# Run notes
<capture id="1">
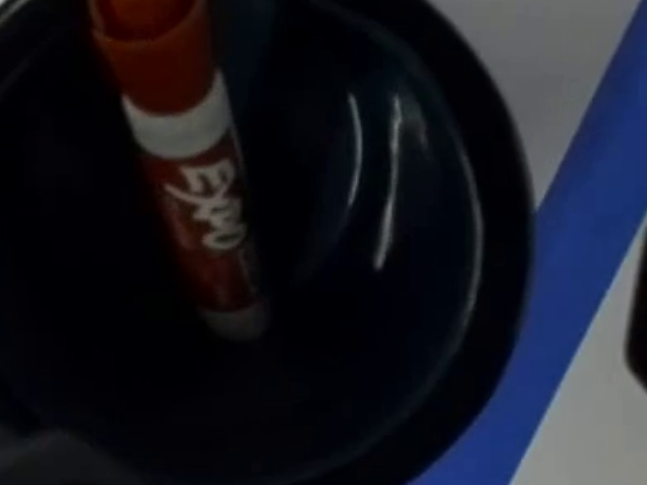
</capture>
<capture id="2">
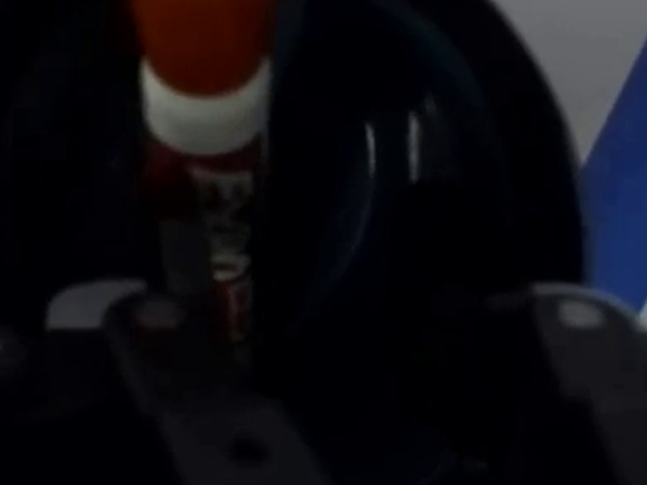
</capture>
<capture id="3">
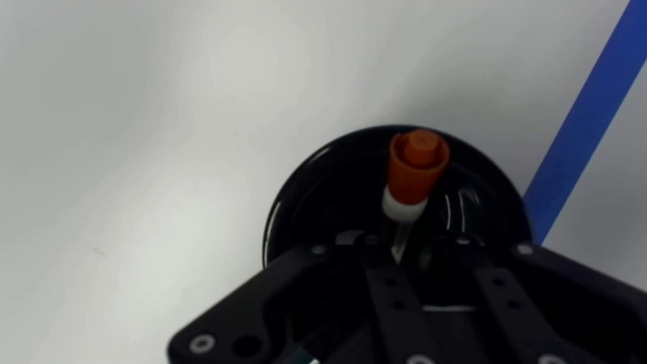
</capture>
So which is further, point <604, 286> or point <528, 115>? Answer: point <528, 115>
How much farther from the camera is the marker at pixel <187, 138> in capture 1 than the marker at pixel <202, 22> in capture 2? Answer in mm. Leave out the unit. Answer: 69
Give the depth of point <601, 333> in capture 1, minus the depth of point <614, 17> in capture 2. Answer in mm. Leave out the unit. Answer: 65
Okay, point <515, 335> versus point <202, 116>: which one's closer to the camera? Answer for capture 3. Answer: point <515, 335>
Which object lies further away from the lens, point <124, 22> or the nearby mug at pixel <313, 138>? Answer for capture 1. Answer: nearby mug at pixel <313, 138>
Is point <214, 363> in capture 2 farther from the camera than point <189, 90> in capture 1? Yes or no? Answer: No
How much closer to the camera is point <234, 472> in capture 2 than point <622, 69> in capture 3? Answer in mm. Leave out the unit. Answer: 114
